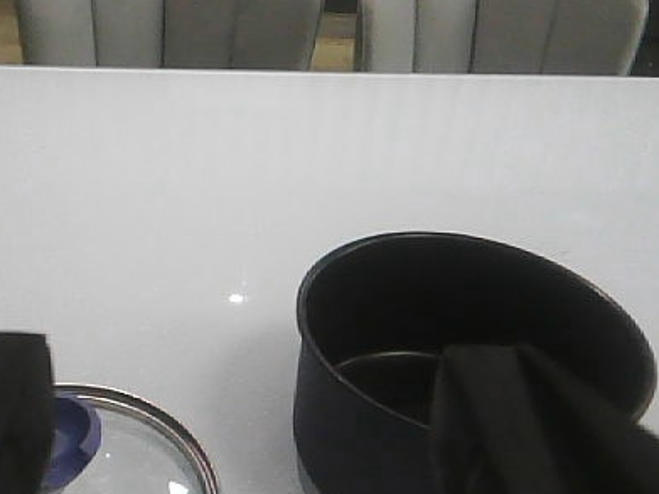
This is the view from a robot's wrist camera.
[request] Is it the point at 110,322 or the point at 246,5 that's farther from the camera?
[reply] The point at 246,5.
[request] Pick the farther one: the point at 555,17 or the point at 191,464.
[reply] The point at 555,17.
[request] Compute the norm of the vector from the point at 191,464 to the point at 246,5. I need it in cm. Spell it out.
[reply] One hundred three centimetres.
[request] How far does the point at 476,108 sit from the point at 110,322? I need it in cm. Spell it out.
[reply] Fifty-two centimetres.
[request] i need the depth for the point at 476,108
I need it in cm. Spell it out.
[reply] Ninety centimetres.
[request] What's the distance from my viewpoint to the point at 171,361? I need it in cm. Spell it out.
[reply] Forty-nine centimetres.
